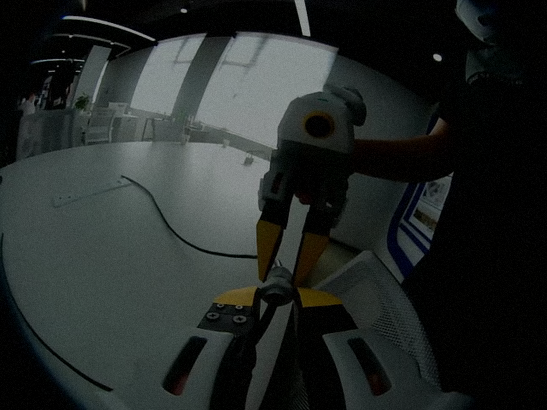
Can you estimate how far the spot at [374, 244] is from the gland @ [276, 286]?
~2.6 m
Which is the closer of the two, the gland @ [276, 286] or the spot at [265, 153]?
Going with the gland @ [276, 286].
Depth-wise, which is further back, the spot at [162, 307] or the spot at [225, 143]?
It's the spot at [225, 143].
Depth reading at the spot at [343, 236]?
I'd say 2.5 m.
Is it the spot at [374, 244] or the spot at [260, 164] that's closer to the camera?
I'd say the spot at [260, 164].
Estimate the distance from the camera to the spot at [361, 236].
2.4 m.
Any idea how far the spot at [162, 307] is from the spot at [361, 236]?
About 2.6 m, straight-line.
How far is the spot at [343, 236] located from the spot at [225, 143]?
About 2.0 m, straight-line.
